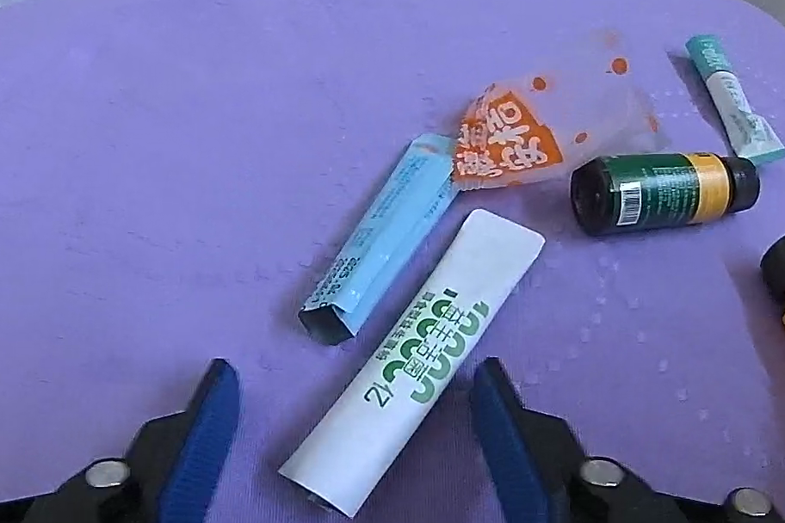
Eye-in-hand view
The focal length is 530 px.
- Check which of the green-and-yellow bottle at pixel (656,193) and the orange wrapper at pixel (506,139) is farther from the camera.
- the orange wrapper
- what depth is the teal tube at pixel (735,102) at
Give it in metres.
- 0.178 m
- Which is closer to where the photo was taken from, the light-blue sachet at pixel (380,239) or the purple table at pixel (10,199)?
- the light-blue sachet
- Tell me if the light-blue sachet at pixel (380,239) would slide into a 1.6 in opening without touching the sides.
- yes
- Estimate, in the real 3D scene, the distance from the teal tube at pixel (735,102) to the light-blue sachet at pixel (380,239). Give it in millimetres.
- 169 mm
